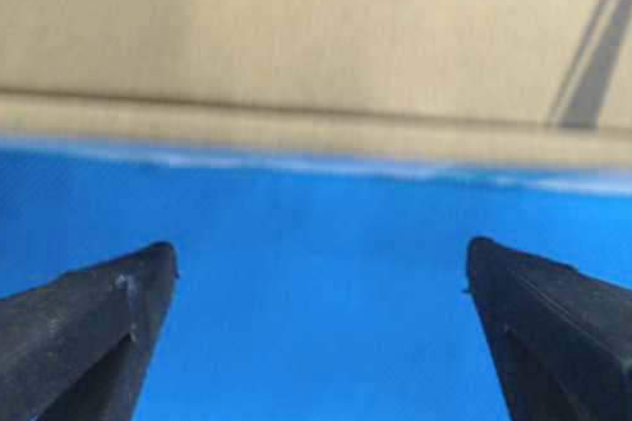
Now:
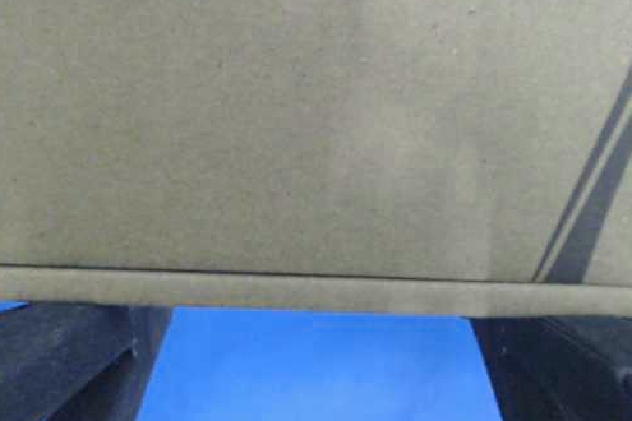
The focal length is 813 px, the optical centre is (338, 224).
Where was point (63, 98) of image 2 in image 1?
out of view
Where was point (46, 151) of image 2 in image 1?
out of view
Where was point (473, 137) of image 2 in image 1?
out of view
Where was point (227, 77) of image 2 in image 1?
out of view
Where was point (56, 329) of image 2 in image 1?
on the gripper
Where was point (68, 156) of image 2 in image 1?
out of view
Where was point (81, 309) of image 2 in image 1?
on the gripper
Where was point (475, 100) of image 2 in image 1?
out of view
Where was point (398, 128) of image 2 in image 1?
out of view
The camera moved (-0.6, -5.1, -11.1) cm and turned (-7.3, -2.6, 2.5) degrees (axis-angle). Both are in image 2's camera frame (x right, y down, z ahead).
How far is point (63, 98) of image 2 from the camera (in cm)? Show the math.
Same point in image 1: out of view, so can't triangulate
Depth by eye ≈ 10.6 cm
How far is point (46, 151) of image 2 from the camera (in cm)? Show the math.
Same point in image 1: out of view, so can't triangulate
Depth by eye ≈ 10.8 cm
